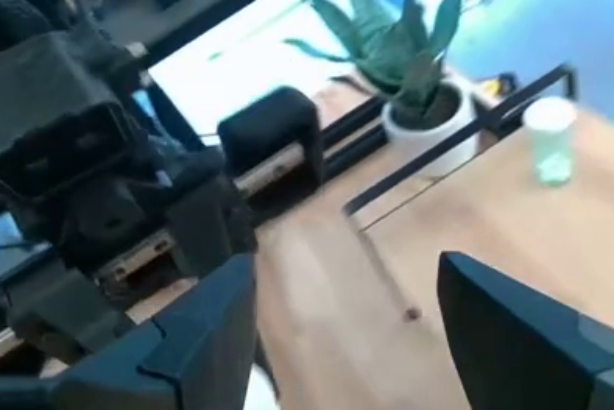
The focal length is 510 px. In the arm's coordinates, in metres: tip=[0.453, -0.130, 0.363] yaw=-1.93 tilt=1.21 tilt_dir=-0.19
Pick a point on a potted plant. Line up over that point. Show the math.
Potted plant: at (399, 38)
Spot straight below the gripper: below the image
Error right in the image ≈ 0.012 m
Error up in the image ≈ 0.412 m
Image right, in the arm's axes = (cos(yaw), sin(yaw)) = (cos(-1.93), sin(-1.93)) = (-0.352, -0.936)
Image up, in the arm's axes = (-sin(yaw), cos(yaw)) = (0.936, -0.352)
Move = error right × image right + error up × image up = 0.012 × (-0.352, -0.936) + 0.412 × (0.936, -0.352) = (0.381, -0.156) m
Target = tip + move = (0.453, -0.130) + (0.381, -0.156) = (0.834, -0.286) m
Distance to move = √(0.381² + (-0.156)²) = 0.412 m
Lined up to begin with (within 0.02 m)? 0.412 ≥ 0.02, so no
